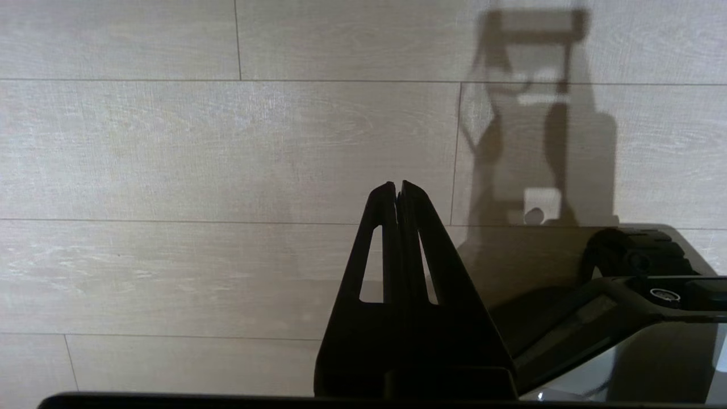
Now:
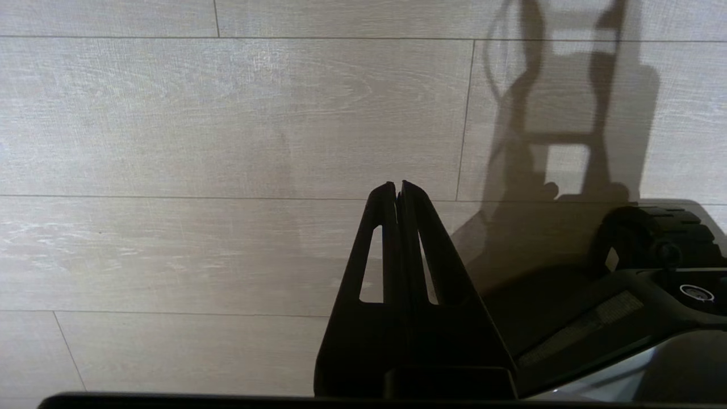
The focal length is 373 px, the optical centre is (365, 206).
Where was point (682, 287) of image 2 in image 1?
[653, 291]
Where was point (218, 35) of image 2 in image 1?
[240, 78]
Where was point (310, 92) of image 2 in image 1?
[318, 127]
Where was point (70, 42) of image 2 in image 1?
[112, 84]
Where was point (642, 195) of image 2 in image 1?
[620, 220]
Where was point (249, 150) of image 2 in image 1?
[261, 178]
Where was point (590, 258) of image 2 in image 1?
[579, 280]
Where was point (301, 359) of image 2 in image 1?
[303, 385]
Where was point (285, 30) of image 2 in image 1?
[298, 75]
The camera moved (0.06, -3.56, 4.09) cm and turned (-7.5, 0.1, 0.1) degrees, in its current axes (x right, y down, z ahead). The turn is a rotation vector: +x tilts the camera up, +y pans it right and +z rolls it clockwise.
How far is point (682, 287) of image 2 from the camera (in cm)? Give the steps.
Match in image 1: (653, 291)
Lens distortion: small
Corrected for the turn = (653, 291) rotated by (7.5, -0.1, -0.1) degrees = (646, 240)
Parallax in y = 240 - 287 = -47 px
Pixels from centre = 240 - 206 = 34 px
Depth = (focal length * move down - pixels from centre * move ahead) / parallax = (373 * (-3.56) - 34 * 4.09) / (-47) = (-1327.88 - 139.06) / (-47) = -1466.94 / (-47) = 31.2 cm
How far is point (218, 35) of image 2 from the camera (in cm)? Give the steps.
Match in image 1: (240, 78)
Lens distortion: small
Corrected for the turn = (240, 78) rotated by (7.5, -0.1, -0.1) degrees = (232, 21)
Parallax in x = 232 - 218 = 14 px
Pixels from centre = 232 - 365 = -133 px
Depth = (focal length * move right - pixels from centre * move ahead) / parallax = (373 * 0.06 - (-133) * 4.09) / 14 = (22.38 - (-543.97)) / 14 = 566.35 / 14 = 40.5 cm
